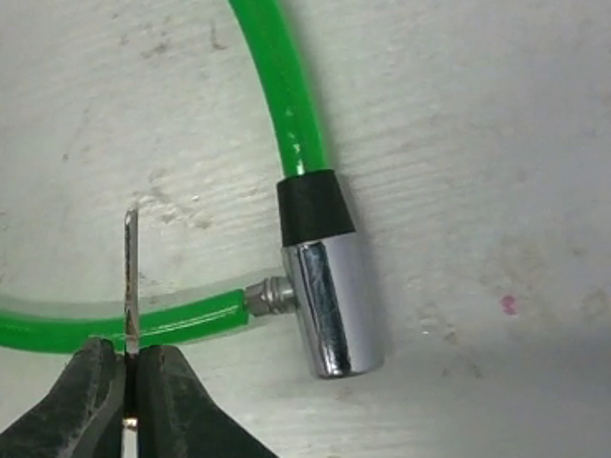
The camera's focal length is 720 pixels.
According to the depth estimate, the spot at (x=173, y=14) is 23.5 centimetres from the camera.
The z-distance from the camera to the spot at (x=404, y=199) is 22.1 centimetres.
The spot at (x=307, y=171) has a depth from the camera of 21.3 centimetres.
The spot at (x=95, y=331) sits 23.6 centimetres from the camera.
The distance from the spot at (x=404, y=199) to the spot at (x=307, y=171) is 3.0 centimetres.
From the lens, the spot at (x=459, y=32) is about 21.8 centimetres away.
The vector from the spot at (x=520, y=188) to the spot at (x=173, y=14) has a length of 11.8 centimetres.
